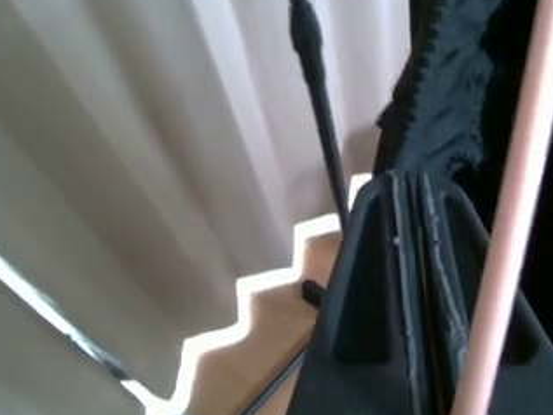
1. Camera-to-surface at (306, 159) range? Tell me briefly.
Roughly 1.21 m.
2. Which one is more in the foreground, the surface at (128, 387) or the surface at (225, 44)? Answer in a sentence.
That's the surface at (225, 44).
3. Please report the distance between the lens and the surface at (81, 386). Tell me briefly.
About 1.06 m.
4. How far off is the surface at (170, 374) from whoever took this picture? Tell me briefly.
Estimated at 1.22 m.
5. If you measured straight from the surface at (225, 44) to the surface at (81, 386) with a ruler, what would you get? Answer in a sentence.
It comes to 0.65 m.
